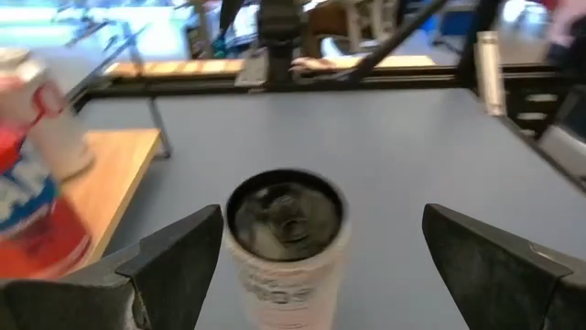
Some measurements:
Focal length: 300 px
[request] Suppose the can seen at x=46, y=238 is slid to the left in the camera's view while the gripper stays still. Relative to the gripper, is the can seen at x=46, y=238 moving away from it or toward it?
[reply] away from it
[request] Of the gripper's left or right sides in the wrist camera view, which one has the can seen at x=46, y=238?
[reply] left
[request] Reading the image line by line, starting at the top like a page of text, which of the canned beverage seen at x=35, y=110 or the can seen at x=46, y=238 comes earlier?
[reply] the canned beverage
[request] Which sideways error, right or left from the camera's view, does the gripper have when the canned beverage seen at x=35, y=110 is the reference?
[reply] right
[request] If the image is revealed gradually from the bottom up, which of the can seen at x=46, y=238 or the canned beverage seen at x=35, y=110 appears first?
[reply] the can
